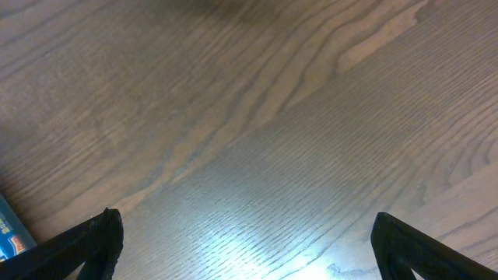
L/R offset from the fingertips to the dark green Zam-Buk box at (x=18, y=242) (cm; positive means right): -24.3
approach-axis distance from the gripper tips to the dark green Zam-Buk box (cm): 12.3
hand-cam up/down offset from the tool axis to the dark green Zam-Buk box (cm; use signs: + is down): 13.9
